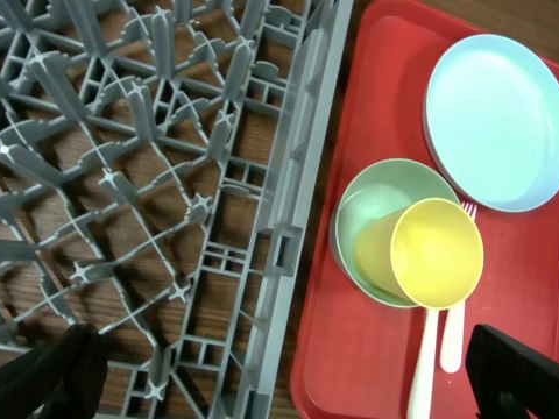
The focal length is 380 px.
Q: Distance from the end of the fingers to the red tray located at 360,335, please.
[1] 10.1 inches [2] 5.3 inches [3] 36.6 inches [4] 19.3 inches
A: 1
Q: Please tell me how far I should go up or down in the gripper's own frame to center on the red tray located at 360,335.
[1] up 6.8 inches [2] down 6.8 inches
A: 2
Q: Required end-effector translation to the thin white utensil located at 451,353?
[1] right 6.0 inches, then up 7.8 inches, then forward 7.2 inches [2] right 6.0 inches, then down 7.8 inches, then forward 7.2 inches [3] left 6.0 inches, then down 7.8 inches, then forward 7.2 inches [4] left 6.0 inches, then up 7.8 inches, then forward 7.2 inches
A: 2
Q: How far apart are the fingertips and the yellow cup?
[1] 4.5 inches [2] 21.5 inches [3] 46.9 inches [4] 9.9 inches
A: 4
